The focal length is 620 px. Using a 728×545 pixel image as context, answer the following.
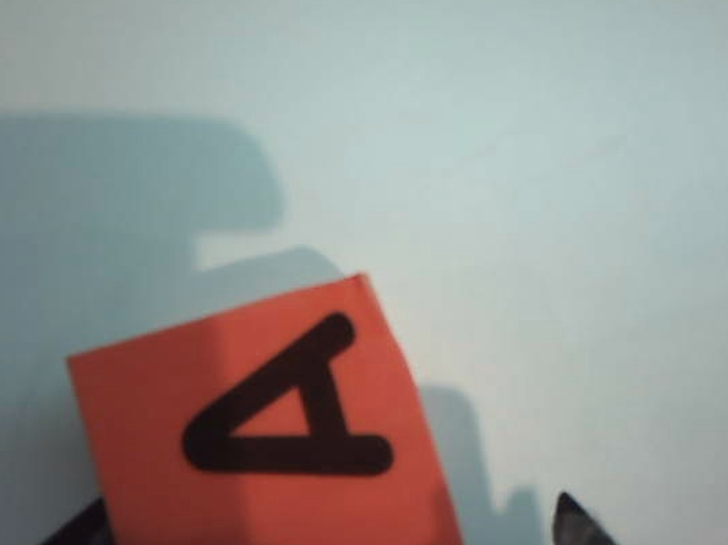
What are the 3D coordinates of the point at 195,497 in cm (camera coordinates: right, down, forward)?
(-2.4, 3.2, 9.1)

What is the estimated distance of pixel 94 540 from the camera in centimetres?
8.6

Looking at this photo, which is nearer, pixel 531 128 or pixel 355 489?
pixel 355 489

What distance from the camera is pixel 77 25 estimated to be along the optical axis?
15.2cm

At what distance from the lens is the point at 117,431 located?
3.58 inches

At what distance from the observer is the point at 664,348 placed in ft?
0.504

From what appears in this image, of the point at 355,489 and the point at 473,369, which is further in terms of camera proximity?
the point at 473,369

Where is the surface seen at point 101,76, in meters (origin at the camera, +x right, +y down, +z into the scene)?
(-0.062, -0.047, 0.151)

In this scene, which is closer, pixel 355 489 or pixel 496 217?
pixel 355 489

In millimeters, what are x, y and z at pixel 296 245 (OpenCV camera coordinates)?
(-16, -6, 150)

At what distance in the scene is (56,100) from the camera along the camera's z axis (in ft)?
0.493

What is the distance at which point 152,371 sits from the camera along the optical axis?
9.3 cm

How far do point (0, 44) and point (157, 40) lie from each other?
0.117 ft

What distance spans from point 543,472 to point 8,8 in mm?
169

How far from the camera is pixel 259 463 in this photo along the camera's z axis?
0.092 meters

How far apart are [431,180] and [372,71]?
31mm

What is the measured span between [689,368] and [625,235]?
37 millimetres

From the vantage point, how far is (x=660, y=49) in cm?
16.2

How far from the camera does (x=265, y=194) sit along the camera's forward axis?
0.151 meters

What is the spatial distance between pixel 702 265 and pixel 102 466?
144mm
